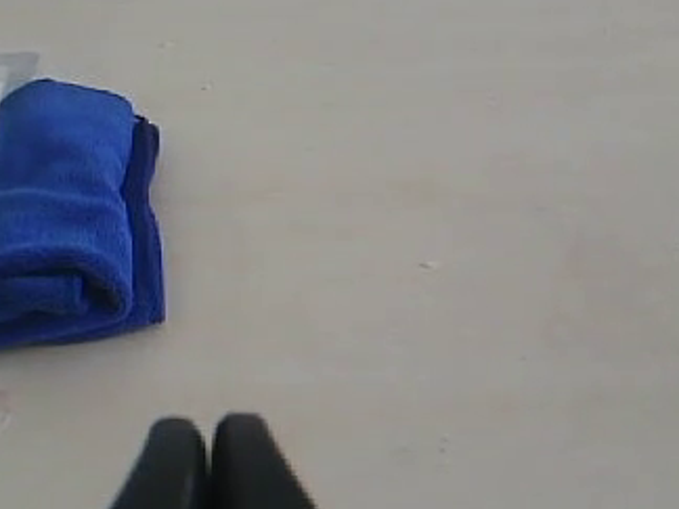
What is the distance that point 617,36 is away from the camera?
0.59m

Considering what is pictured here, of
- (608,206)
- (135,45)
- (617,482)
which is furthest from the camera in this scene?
(135,45)

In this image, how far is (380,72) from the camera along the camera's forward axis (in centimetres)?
55.9

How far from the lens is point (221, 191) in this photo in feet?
1.54

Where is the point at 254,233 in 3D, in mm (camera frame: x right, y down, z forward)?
(-36, -9, 444)

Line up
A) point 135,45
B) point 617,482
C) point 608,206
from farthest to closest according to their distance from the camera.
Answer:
point 135,45 > point 608,206 > point 617,482

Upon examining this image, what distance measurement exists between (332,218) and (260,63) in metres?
0.15

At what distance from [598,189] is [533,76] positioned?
10.5 cm

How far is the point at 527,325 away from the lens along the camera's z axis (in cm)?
39.8

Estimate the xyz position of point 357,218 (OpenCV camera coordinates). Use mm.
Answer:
(8, -16, 452)

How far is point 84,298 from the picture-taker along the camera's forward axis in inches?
14.98

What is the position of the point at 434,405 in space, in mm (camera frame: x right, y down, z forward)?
(32, 52, 365)

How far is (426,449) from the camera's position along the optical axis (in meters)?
0.35

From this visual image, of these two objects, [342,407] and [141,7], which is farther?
[141,7]

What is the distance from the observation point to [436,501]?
333mm

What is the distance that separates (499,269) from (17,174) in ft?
0.66

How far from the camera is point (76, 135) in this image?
0.44 metres

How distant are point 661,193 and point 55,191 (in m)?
0.26

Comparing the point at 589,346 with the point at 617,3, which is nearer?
the point at 589,346

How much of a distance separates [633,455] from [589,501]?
0.083 feet

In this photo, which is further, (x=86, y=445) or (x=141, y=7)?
(x=141, y=7)

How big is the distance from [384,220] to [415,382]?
0.10 meters

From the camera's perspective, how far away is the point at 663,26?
1.957 ft
